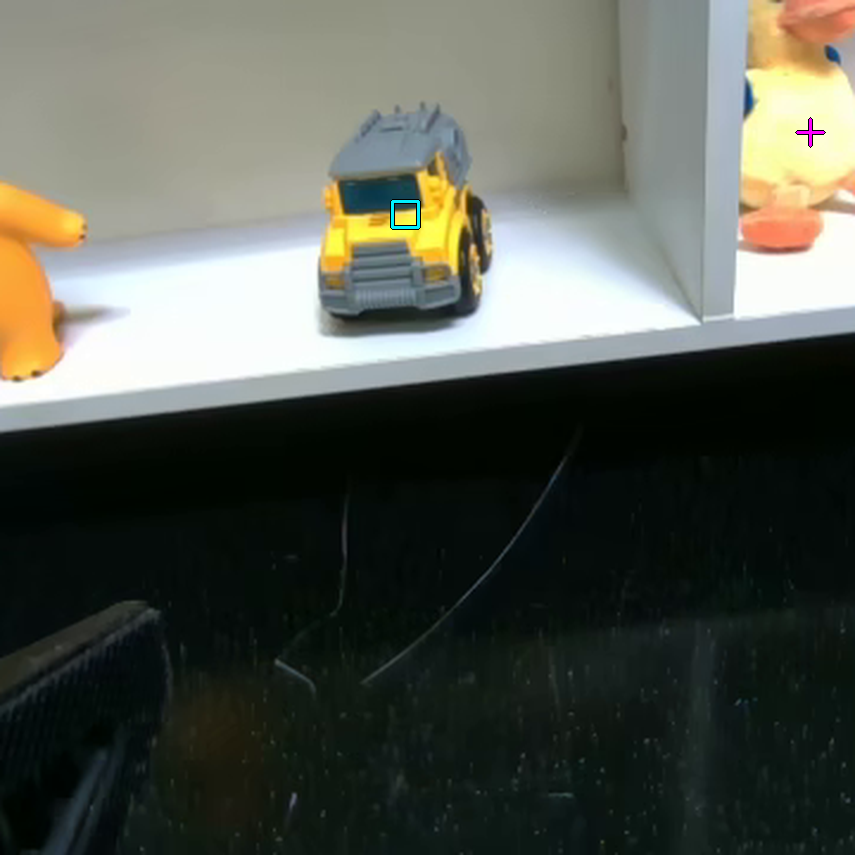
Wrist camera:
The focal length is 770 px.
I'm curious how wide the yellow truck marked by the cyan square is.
7.2 cm
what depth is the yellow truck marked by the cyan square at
31.3 cm
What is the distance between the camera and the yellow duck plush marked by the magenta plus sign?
33.2 cm
